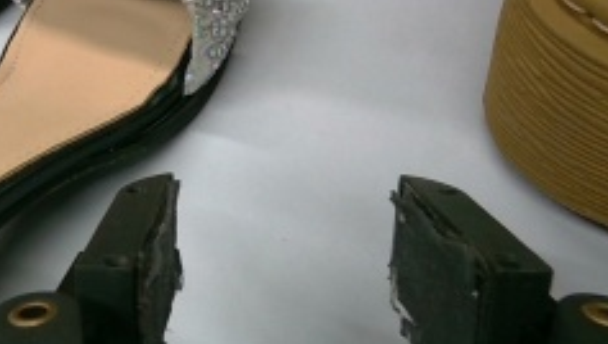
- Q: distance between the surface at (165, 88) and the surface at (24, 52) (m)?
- 0.058 metres
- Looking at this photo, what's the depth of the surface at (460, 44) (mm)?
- 174 millimetres
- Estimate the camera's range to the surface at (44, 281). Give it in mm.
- 148 millimetres
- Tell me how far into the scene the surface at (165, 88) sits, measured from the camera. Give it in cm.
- 16.1 centimetres
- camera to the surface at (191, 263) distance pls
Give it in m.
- 0.146 metres
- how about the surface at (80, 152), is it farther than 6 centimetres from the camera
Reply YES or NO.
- YES
